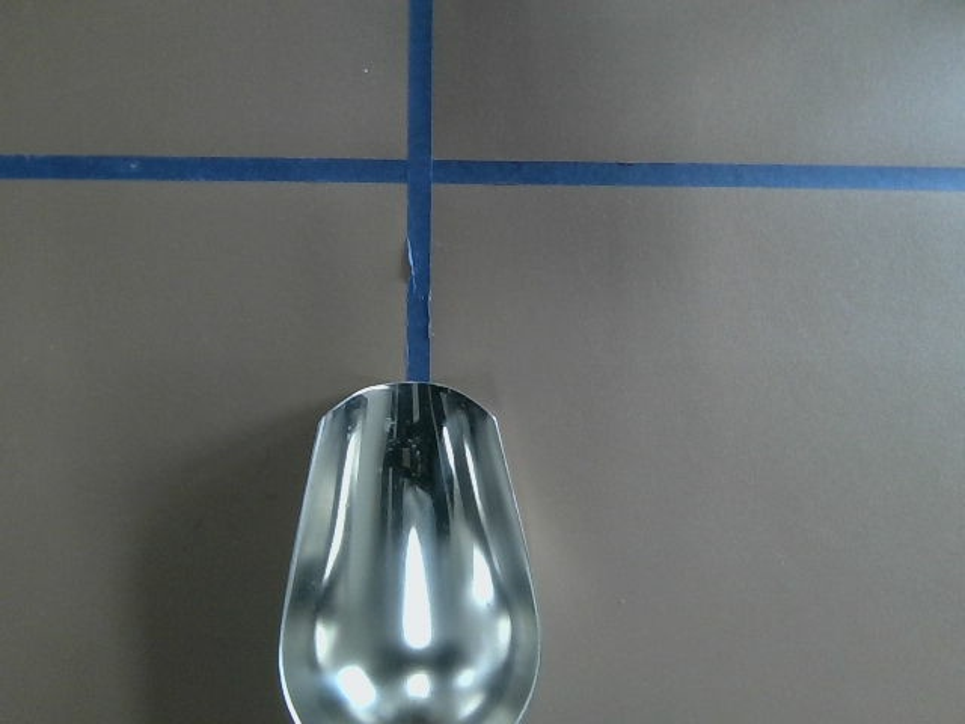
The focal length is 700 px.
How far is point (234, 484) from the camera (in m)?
0.295
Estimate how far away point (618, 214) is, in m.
0.298
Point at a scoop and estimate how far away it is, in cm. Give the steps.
Pixel: (410, 622)
Endpoints: (294, 553), (526, 553)
Apparent size = 526 - 294 = 232 px
Real size ~ 9.1 cm
Distance = focal length * real size / apparent size = 700 * 9.1 / 232 = 27.5 cm
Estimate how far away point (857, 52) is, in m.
0.301
